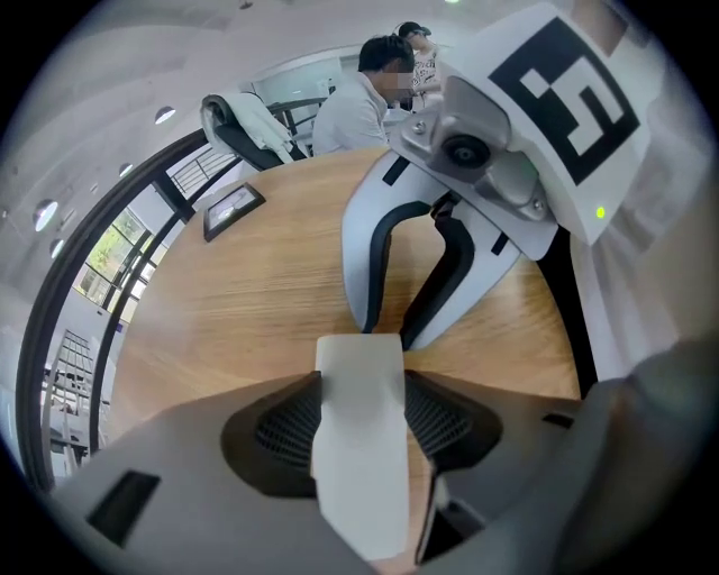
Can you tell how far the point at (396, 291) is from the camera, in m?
approximately 0.17 m
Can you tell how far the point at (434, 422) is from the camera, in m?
approximately 0.06 m
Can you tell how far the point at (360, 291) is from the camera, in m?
approximately 0.09 m
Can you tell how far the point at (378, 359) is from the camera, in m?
approximately 0.11 m
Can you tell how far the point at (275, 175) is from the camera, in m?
approximately 0.39 m
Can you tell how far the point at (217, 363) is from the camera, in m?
approximately 0.15 m
